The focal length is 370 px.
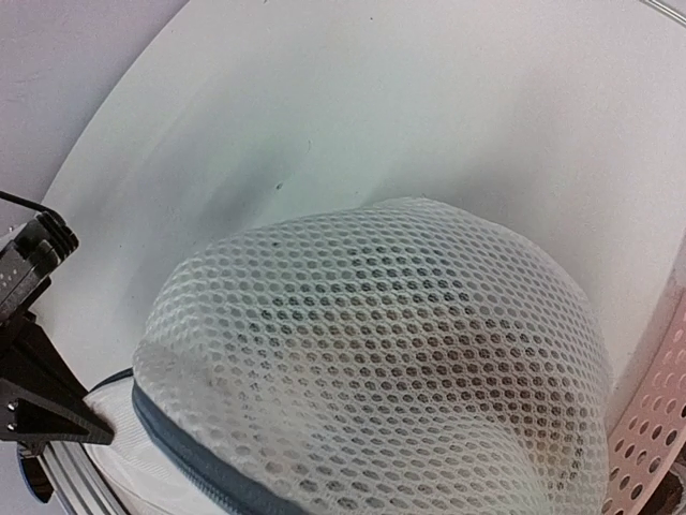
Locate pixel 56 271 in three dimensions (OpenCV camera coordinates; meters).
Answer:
(-0.337, 0.016, 0.356)

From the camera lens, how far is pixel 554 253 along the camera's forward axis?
20.7cm

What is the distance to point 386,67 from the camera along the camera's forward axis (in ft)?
0.905

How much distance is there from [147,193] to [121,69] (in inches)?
9.60

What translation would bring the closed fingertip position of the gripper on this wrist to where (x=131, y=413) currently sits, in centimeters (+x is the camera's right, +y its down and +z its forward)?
(-11.0, 3.2, 7.1)

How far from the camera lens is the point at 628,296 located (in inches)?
7.25

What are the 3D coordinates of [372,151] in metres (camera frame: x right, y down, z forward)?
(0.027, -0.078, 0.261)

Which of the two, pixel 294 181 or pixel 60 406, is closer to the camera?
pixel 60 406

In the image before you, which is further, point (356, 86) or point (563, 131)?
point (356, 86)

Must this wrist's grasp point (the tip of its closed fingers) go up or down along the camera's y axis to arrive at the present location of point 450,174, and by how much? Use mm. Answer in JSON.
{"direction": "up", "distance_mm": 109}

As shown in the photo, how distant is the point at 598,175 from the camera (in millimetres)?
206

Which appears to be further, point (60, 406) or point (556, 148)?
point (556, 148)

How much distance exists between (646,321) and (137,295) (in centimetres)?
40.0

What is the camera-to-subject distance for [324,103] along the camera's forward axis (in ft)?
0.933

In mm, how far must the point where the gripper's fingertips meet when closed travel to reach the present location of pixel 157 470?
156

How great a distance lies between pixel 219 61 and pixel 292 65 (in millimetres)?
97

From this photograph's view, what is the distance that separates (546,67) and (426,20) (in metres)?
0.114

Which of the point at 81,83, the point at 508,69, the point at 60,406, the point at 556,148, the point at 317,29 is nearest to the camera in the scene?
the point at 60,406

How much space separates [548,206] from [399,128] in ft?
0.396

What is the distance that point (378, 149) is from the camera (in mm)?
260

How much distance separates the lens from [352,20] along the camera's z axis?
0.301 meters

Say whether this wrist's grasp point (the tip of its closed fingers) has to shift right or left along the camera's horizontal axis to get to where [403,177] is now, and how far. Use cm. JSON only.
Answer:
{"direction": "right", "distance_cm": 4.7}

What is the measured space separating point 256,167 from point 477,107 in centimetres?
17.9

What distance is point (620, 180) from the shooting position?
20.0cm

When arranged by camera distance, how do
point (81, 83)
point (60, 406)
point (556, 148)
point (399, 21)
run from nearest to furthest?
point (60, 406) → point (556, 148) → point (399, 21) → point (81, 83)

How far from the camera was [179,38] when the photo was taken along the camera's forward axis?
1.260ft

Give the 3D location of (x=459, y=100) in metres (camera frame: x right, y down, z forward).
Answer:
(0.093, -0.119, 0.250)
